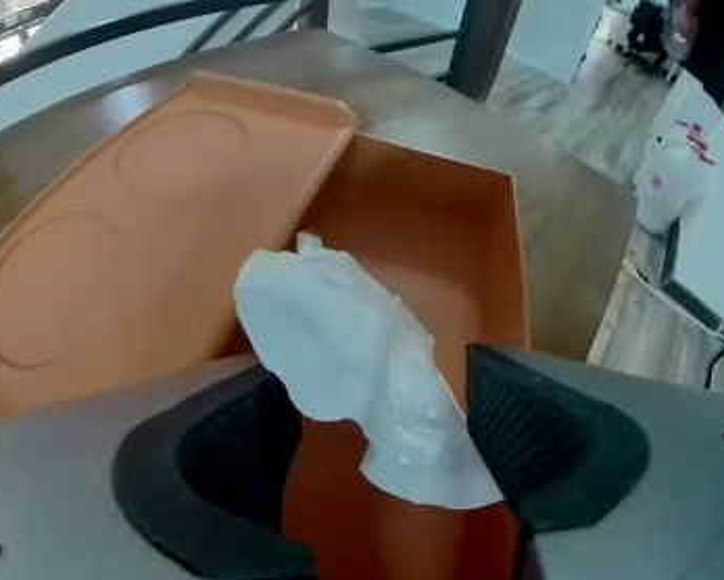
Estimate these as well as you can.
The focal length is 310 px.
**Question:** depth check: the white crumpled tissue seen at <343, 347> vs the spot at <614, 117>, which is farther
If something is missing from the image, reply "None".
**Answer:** The spot at <614, 117>

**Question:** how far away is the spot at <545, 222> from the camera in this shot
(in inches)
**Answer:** Approximately 11.0in

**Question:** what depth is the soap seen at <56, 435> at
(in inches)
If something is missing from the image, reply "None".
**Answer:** None

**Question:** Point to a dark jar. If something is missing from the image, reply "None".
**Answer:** None

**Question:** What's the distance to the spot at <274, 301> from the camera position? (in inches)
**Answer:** Approximately 3.1in

